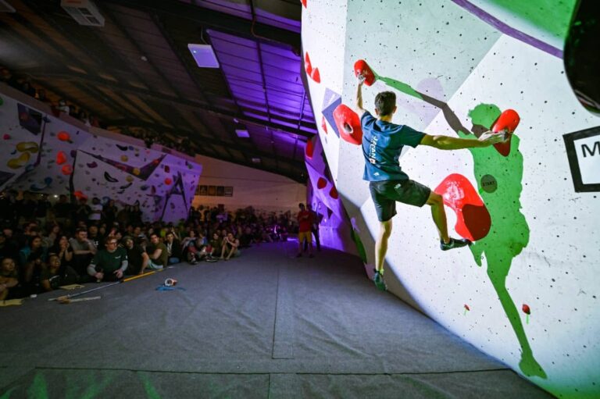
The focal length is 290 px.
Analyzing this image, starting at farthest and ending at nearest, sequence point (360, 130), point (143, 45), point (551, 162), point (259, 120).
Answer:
1. point (259, 120)
2. point (143, 45)
3. point (360, 130)
4. point (551, 162)

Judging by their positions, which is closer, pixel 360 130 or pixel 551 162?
pixel 551 162

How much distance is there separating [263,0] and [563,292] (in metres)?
4.78

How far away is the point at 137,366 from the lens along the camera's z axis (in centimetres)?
208

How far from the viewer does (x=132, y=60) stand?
757 cm

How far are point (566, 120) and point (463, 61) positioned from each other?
2.31ft

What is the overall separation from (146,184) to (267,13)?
8.12 meters

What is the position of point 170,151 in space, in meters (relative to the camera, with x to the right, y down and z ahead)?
(-5.18, -1.94, 11.45)

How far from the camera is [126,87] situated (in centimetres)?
933

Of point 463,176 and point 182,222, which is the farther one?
point 182,222

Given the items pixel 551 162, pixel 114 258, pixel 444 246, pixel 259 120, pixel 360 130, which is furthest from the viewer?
pixel 259 120

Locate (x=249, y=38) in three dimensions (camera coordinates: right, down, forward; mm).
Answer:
(-872, -2784, 4941)

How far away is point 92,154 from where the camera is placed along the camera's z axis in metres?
8.59

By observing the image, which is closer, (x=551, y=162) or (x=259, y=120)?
(x=551, y=162)

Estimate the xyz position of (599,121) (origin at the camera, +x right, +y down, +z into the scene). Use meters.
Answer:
(1.35, -0.35, 1.28)

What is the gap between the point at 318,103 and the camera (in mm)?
3811

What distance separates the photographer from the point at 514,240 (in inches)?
74.9

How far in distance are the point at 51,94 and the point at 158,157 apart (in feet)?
14.3

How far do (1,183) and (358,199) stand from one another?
8.00m

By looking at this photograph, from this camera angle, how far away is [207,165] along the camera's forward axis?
62.3 ft

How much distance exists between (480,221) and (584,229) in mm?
649

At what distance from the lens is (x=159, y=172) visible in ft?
35.7

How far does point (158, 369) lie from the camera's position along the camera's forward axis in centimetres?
205
